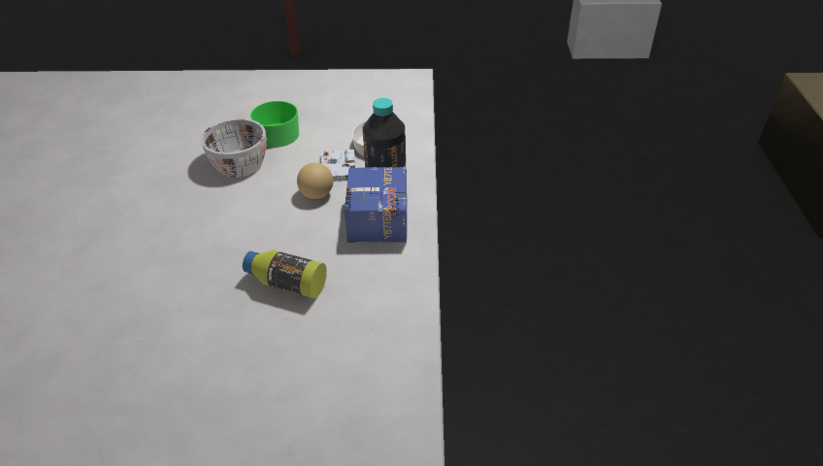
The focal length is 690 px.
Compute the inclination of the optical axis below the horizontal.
42 degrees
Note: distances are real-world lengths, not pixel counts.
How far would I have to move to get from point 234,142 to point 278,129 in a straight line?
3.1 inches
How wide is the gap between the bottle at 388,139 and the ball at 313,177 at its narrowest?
2.1 inches
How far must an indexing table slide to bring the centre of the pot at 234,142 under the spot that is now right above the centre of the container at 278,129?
3.9 inches
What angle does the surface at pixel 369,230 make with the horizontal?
90 degrees
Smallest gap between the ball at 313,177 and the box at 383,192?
1.1 inches
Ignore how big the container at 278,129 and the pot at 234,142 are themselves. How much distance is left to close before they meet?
0.3 inches
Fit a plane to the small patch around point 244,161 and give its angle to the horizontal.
80 degrees
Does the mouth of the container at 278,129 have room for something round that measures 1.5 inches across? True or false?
true
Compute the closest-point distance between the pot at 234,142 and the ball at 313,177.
3.3 inches
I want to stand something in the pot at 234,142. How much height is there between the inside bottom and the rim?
2.1 inches
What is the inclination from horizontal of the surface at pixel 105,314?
0 degrees
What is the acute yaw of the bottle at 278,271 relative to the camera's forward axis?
69 degrees
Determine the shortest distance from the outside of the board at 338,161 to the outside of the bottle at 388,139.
0.7 inches
